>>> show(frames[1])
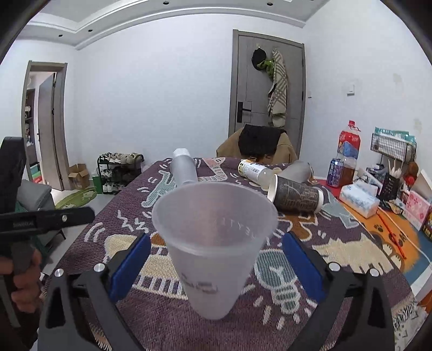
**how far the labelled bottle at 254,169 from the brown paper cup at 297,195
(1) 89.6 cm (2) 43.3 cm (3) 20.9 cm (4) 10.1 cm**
3

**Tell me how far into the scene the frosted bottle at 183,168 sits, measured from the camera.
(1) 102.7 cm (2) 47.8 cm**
2

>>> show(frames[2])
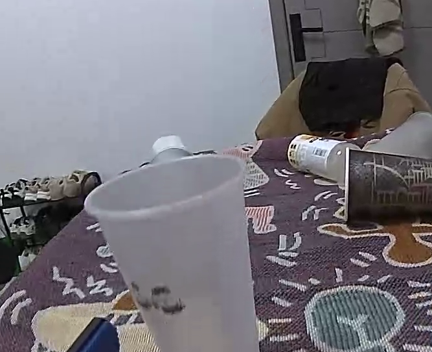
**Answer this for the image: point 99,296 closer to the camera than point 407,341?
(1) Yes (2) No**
2

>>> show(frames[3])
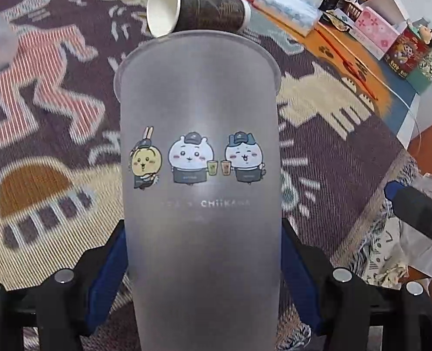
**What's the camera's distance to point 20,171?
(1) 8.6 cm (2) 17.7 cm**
2

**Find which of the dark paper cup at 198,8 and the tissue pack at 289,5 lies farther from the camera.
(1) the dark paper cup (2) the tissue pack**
2

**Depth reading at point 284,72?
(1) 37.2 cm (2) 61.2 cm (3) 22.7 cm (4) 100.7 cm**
1

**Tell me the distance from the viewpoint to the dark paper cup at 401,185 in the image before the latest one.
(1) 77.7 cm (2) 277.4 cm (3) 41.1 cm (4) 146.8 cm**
3

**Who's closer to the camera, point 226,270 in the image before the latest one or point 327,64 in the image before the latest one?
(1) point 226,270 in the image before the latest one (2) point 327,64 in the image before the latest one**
1

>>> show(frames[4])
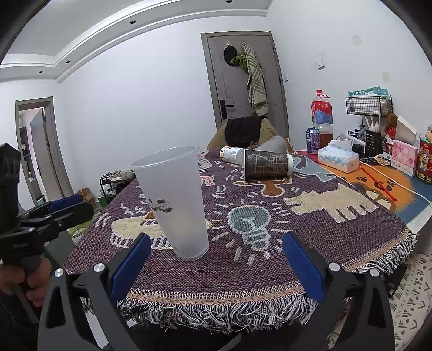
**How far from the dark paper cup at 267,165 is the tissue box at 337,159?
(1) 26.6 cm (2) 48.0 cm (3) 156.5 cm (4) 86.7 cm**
1

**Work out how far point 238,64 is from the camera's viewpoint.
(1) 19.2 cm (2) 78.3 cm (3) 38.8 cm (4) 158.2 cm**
4

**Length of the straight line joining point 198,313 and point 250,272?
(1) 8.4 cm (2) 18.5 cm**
1

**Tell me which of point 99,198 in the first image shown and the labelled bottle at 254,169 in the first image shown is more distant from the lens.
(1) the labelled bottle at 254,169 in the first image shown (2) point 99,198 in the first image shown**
2

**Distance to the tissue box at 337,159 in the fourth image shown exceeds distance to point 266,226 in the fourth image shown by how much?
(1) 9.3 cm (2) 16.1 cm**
2

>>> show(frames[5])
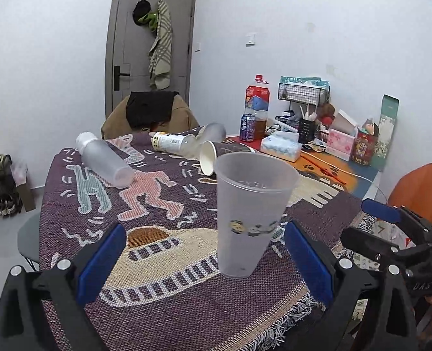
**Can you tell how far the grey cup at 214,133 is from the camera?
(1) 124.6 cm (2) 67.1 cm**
2

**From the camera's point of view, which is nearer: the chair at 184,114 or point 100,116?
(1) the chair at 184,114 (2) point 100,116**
1

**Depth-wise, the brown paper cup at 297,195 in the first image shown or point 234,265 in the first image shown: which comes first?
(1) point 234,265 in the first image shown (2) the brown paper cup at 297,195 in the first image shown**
1

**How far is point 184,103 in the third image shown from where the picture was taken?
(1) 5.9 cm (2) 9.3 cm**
2

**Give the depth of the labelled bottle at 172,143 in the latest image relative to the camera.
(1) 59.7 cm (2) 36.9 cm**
1

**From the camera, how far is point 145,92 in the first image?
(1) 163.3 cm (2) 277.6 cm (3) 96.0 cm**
1

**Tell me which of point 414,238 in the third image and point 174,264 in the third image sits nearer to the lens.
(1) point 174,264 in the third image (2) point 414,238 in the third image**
1

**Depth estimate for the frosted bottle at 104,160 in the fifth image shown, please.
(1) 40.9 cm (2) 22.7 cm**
1

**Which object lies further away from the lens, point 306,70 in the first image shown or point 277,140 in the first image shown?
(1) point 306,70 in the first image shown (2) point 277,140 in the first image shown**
1

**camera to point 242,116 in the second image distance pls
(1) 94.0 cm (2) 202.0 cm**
2

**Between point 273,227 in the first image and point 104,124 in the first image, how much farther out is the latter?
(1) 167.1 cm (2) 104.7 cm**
1

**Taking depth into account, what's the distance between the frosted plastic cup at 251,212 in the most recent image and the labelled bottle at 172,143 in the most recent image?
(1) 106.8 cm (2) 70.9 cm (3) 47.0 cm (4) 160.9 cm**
3

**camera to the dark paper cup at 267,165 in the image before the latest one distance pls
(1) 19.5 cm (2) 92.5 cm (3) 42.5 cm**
3

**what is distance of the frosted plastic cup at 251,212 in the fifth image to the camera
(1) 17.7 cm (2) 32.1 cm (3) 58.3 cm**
1

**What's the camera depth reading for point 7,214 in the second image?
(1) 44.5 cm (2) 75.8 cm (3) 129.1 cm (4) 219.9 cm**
4

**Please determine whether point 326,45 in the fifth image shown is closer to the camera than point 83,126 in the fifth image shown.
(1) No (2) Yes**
2

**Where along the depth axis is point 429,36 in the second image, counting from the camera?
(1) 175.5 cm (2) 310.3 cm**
1

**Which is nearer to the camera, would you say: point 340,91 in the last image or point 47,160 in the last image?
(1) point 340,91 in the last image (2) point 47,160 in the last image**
1

